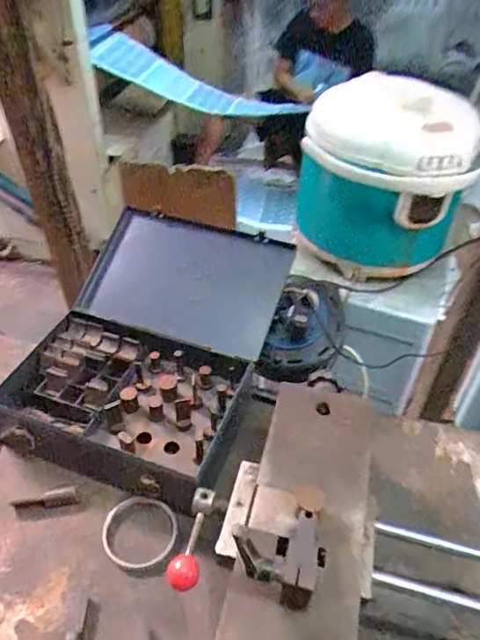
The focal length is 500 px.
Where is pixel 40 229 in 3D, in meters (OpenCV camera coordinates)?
(-0.746, -0.338, 1.877)

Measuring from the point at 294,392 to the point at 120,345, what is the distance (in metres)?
0.259

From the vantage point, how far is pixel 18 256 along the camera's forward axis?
2.043 meters

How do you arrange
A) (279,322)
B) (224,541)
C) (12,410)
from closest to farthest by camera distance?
(224,541)
(12,410)
(279,322)

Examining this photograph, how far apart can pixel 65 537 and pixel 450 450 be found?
50.3 centimetres

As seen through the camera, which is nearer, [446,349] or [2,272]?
[446,349]

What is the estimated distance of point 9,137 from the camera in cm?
143.6

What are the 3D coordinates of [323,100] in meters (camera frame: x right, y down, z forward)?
(0.135, -0.354, 0.809)

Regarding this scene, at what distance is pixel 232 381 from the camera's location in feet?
2.197

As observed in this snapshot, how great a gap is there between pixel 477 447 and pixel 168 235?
53.0cm

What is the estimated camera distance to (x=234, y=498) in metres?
0.491

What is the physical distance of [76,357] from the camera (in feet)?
2.229

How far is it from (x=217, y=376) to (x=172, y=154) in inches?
72.76

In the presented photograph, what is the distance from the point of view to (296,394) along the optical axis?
58.6cm

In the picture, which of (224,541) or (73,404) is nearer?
(224,541)

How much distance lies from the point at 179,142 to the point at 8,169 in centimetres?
79.3

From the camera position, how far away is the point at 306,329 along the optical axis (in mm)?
696

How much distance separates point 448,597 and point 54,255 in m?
1.849

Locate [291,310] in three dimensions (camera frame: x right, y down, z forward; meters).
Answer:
(0.071, -0.013, 0.687)

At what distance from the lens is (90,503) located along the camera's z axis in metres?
0.596

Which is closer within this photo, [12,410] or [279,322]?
[12,410]

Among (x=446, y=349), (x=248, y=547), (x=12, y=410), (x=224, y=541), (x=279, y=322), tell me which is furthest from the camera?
(x=446, y=349)

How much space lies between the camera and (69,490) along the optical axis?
1.967 feet
